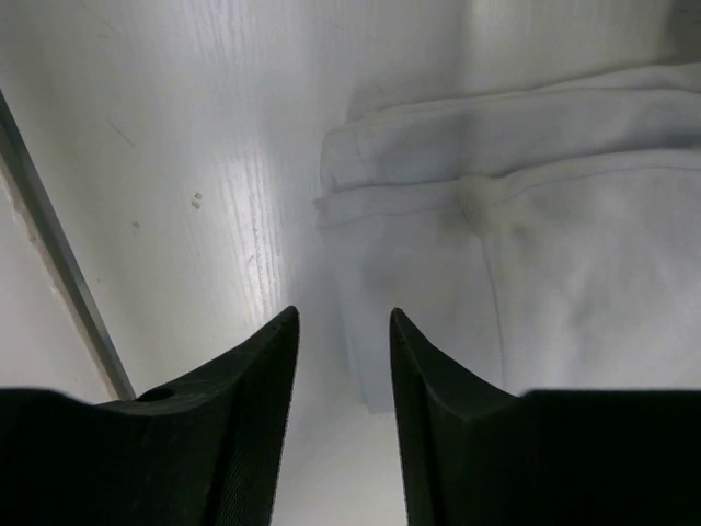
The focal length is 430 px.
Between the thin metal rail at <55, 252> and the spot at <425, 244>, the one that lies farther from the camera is the thin metal rail at <55, 252>.
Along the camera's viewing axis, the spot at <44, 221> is 23.0 centimeters out.
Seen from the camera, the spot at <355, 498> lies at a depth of 34.2 centimeters.
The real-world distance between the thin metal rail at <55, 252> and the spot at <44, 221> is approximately 1.9 centimeters.
